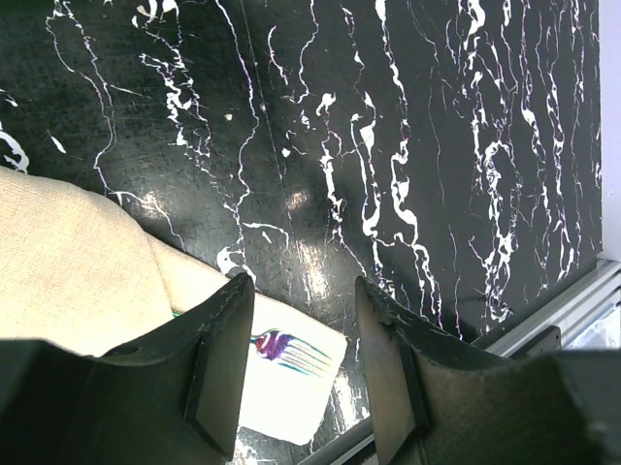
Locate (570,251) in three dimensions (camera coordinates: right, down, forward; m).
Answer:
(0.365, 0.022, 0.529)

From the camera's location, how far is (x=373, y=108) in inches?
12.62

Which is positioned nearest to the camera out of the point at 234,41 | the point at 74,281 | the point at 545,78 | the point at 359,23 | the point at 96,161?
the point at 74,281

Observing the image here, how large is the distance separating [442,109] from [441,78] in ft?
0.09

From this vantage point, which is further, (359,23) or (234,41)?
(359,23)

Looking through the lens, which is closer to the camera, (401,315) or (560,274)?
(401,315)

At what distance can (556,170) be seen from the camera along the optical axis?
0.49 metres

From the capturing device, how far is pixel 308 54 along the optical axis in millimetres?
283

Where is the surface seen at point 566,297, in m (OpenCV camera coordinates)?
(0.368, 0.090, 0.542)

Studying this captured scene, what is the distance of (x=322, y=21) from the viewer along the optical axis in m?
0.29

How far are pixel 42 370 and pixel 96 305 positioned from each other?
195mm

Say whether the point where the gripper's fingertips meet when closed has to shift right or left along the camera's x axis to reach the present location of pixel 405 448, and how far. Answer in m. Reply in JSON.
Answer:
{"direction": "right", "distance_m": 0.021}

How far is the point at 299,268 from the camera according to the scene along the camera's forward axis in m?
0.30

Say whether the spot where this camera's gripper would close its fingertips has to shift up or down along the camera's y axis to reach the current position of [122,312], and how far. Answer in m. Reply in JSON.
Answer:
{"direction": "down", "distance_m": 0.024}

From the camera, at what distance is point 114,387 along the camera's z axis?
0.05 meters

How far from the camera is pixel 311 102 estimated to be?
28.9cm

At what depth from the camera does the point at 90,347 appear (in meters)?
0.21

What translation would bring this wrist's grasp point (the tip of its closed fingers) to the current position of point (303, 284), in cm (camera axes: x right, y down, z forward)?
(-0.5, 1.9, 15.5)

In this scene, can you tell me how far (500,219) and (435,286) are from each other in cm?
12.4

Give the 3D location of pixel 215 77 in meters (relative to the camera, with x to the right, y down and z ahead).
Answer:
(-0.064, -0.106, 0.250)

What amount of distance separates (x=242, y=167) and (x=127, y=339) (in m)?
0.13

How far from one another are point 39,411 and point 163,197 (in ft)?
0.72

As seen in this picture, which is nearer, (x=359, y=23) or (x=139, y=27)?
(x=139, y=27)

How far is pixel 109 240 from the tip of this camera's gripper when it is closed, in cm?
12.2

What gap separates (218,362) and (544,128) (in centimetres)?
51.0

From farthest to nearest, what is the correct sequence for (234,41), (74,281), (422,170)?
(422,170) → (234,41) → (74,281)

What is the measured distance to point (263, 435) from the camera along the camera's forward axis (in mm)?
300
